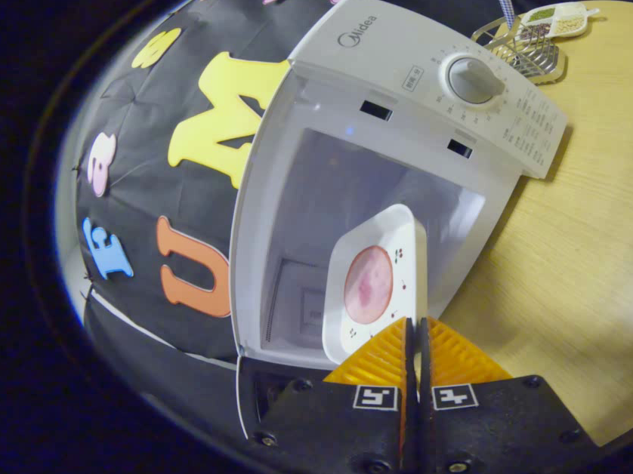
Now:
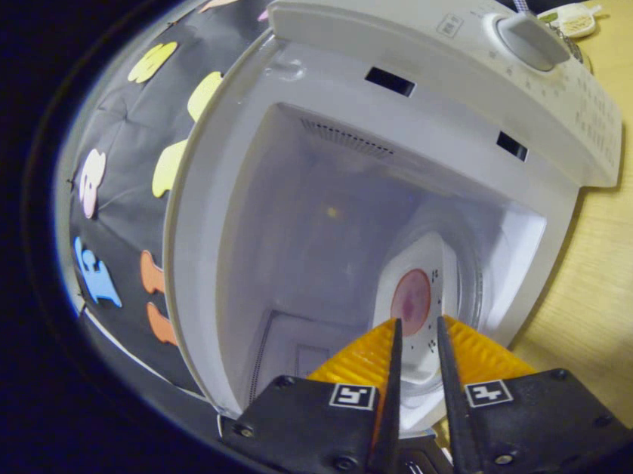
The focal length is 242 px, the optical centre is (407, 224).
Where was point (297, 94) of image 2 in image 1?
[318, 122]
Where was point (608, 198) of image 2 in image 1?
[543, 185]
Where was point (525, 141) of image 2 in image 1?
[471, 144]
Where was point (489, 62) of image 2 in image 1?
[435, 105]
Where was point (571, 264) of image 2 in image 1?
[508, 231]
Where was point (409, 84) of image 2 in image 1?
[388, 112]
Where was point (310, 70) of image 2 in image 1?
[323, 104]
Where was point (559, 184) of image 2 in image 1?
[498, 174]
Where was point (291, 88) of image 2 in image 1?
[313, 117]
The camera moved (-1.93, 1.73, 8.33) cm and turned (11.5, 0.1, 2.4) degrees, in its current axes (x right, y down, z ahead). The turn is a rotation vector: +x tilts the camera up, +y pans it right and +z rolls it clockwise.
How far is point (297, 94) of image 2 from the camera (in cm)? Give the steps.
Same point in image 1: (318, 122)
Lens distortion: too large to triangulate
Depth by eye ≈ 8.5 cm
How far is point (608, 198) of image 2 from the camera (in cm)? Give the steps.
Same point in image 1: (543, 185)
Lens distortion: too large to triangulate
Depth by eye ≈ 14.1 cm
